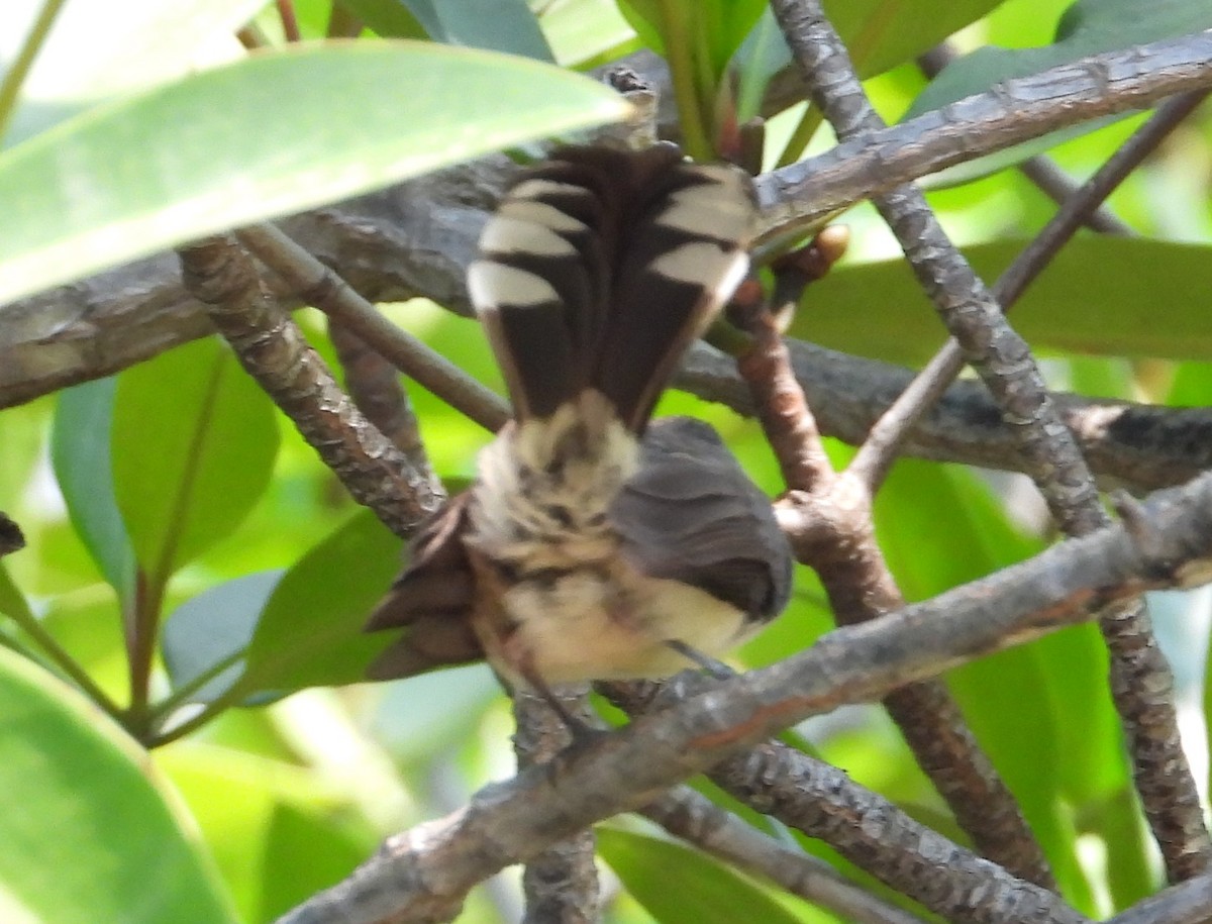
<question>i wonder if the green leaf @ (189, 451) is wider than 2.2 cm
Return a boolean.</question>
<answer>true</answer>
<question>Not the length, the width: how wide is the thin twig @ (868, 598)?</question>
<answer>1.5 cm</answer>
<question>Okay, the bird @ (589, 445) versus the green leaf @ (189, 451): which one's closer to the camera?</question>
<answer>the bird</answer>
